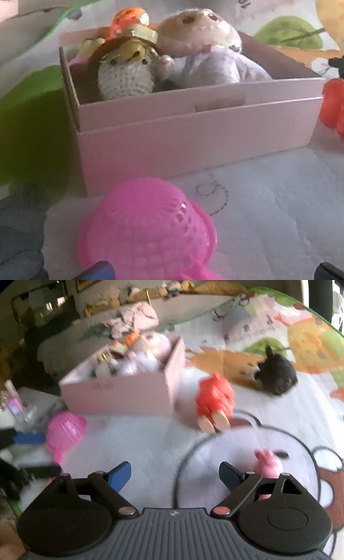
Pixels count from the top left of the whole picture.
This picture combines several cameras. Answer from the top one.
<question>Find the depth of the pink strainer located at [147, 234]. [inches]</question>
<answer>Approximately 6.0 in.</answer>
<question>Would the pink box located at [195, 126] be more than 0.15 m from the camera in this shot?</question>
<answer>Yes.</answer>
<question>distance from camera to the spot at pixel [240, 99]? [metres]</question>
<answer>Depth: 0.222 m.</answer>
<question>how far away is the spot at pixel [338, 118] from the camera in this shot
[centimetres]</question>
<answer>The camera is 28.5 cm from the spot at pixel [338, 118].</answer>
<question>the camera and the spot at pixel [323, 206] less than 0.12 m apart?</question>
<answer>No.</answer>
